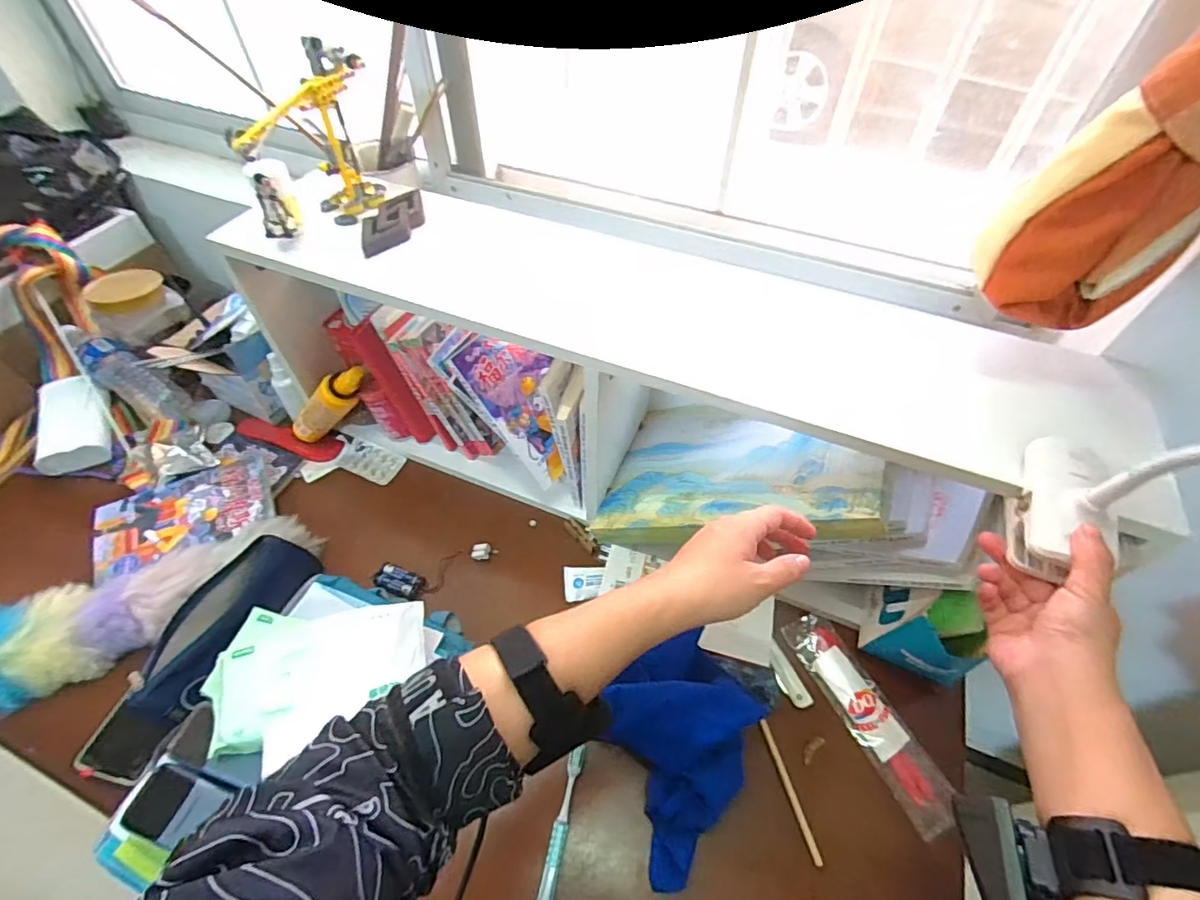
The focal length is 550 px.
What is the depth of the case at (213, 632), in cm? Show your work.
Opposite edges: (294, 543), (137, 709)
Physical size ≈ 25.7 cm
Size in pixels = √((294 - 137)² + (709 - 543)²) = 228 px
Distance from the camera = focal length × physical size / size in pixels = 550 × 25.7 / 228 = 62.0 cm
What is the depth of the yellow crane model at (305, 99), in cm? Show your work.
Opposite edges: (264, 114), (383, 199)
Physical size ≈ 15.8 cm
Size in pixels = √((383 - 264)² + (199 - 114)²) = 146 px
Distance from the camera = focal length × physical size / size in pixels = 550 × 15.8 / 146 = 59.5 cm
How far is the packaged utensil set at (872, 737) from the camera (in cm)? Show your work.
Opposite edges: (801, 616), (949, 829)
Physical size ≈ 29.2 cm
Size in pixels = √((949 - 801)² + (829 - 616)²) = 259 px
Distance from the camera = focal length × physical size / size in pixels = 550 × 29.2 / 259 = 62.0 cm
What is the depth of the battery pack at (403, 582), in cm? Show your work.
Opposite edges: (374, 573), (423, 593)
Physical size ≈ 6.8 cm
Size in pixels = √((423 - 374)² + (593 - 573)²) = 53 px
Distance from the camera = focal length × physical size / size in pixels = 550 × 6.8 / 53 = 70.6 cm
